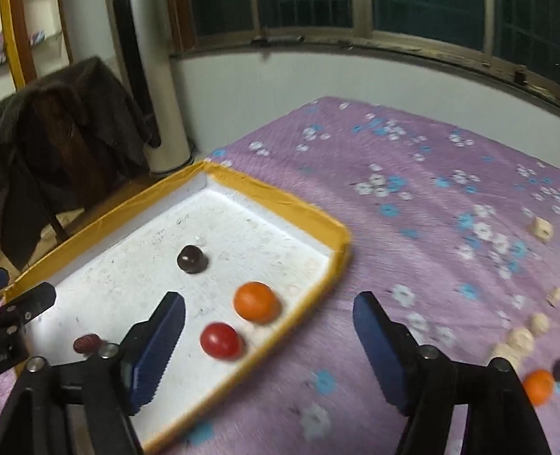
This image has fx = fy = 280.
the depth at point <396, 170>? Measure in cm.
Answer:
37.3cm
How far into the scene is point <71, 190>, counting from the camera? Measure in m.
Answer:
0.729m
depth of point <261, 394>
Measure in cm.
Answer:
17.1cm
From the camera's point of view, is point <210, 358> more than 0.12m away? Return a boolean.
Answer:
true
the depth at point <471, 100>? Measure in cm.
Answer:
85.6cm
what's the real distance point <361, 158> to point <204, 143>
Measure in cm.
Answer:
180.8cm
